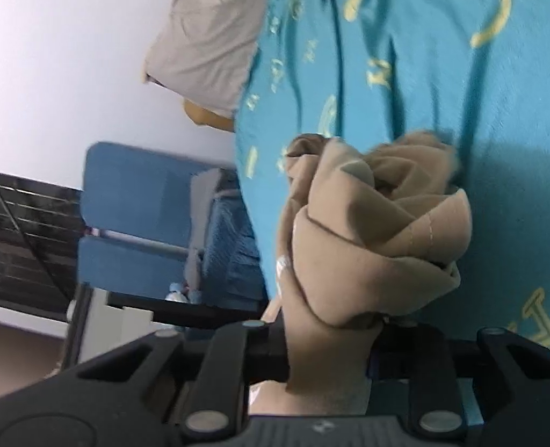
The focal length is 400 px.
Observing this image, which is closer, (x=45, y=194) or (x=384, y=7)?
(x=384, y=7)

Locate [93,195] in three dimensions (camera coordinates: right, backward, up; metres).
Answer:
(-0.739, -1.505, 0.107)

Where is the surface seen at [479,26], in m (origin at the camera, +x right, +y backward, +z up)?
(0.134, -0.219, 0.133)

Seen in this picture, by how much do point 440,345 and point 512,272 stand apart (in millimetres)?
132

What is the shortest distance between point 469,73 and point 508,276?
13.1 cm

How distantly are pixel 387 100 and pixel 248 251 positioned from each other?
976 millimetres

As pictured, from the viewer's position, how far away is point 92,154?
1428mm

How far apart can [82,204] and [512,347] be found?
168.3 centimetres

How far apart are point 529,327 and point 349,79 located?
352 millimetres

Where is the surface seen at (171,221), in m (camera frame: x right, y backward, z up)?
(-0.420, -1.587, 0.009)

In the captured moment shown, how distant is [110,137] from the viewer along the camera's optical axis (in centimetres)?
141.2

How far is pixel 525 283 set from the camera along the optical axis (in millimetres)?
173

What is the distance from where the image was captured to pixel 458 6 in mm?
256

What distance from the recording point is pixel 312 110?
55.2cm

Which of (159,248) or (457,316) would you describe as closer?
(457,316)

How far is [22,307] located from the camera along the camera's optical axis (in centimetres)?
202.5

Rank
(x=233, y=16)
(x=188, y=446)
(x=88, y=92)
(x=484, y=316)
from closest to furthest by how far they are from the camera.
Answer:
(x=188, y=446) < (x=484, y=316) < (x=233, y=16) < (x=88, y=92)

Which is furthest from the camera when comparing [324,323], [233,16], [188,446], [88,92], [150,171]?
[150,171]

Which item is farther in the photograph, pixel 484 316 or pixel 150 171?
pixel 150 171

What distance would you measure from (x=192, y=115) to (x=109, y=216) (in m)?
0.58

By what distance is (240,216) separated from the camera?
3.914 ft

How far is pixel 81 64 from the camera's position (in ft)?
3.99

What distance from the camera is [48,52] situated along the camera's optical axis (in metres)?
1.16
